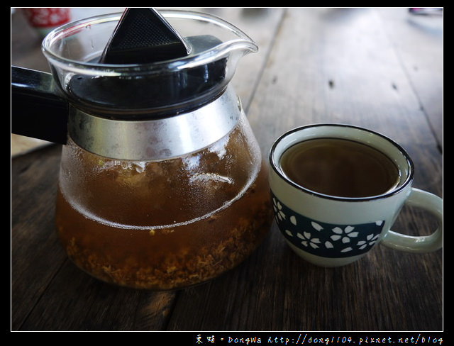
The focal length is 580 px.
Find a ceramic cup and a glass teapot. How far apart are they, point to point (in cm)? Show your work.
Ceramic cup: pixel (346, 215), depth: about 30.6 cm
Glass teapot: pixel (150, 152), depth: about 31.4 cm
Difference in the image plane: about 10.9 cm
Depth difference = 31.4 - 30.6 = 0.8 cm
Distance = sqrt(difference in the image plane^2 + depth difference^2) = sqrt(10.9^2 + 0.8^2) = 10.9 cm
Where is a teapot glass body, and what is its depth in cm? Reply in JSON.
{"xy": [164, 211], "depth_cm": 32.4}
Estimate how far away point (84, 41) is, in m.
0.367
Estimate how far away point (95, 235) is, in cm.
33.1
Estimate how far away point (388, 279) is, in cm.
34.4
